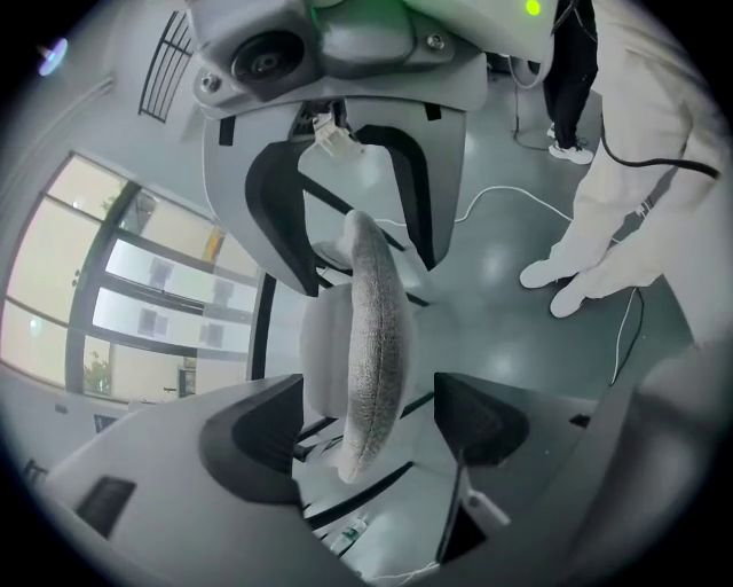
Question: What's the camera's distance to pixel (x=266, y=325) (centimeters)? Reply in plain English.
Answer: In this image, the depth of pixel (x=266, y=325) is roughly 31.0 centimeters.

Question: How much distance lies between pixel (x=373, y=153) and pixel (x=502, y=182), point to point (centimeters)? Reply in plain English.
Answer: The real-world distance between pixel (x=373, y=153) and pixel (x=502, y=182) is approximately 140.3 centimeters.

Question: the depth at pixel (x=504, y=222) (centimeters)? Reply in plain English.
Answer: Pixel (x=504, y=222) has a depth from the camera of 74.2 centimeters.

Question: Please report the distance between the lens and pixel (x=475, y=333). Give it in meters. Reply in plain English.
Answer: Along the camera's viewing axis, pixel (x=475, y=333) is 0.715 meters out.

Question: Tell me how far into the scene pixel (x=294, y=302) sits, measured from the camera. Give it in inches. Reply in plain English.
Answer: Pixel (x=294, y=302) sits 62.8 inches from the camera.

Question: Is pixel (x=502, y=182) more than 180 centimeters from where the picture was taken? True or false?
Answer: false

